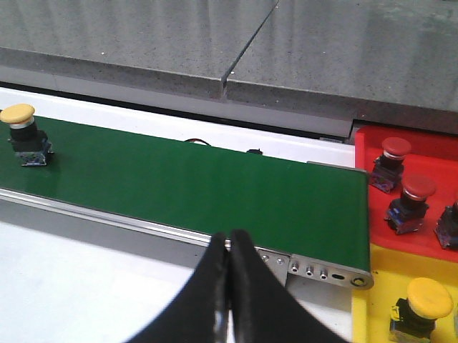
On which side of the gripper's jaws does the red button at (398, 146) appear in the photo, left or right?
right
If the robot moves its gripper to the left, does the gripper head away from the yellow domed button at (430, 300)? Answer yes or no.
Yes.
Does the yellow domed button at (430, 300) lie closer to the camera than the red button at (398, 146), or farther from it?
closer
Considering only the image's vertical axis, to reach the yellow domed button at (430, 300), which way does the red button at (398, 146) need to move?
down
